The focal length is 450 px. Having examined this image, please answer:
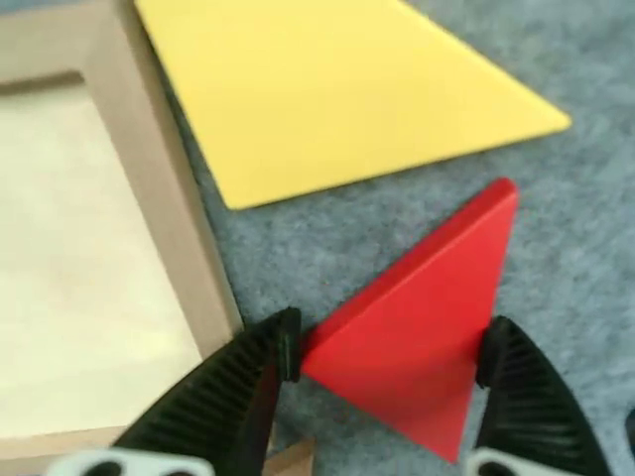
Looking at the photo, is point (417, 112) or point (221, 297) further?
point (221, 297)

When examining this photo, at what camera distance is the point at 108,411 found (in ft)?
0.445

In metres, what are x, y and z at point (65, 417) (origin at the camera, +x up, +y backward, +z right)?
(-0.054, -0.136, -0.080)

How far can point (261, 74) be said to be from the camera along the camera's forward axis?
78mm

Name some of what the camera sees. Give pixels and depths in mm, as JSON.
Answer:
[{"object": "red triangle", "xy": [417, 338], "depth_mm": 113}, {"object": "yellow triangle", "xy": [337, 89], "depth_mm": 80}]

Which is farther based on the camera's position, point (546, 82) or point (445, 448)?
point (445, 448)

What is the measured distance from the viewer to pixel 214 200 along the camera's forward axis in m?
0.101

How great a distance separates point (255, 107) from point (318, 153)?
0.57 inches

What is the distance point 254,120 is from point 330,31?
20 mm

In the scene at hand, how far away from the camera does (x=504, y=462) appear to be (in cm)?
7.1

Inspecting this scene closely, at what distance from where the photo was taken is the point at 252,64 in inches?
3.05

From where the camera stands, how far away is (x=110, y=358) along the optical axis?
0.125 meters

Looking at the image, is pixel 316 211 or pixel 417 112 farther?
pixel 316 211

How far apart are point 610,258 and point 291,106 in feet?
0.292

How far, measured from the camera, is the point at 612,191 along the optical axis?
103mm

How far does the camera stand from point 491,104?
8.3 cm

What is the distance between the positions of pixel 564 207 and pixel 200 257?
0.276ft

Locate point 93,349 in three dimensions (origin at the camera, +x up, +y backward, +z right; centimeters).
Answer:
(-3.0, -12.2, -6.4)
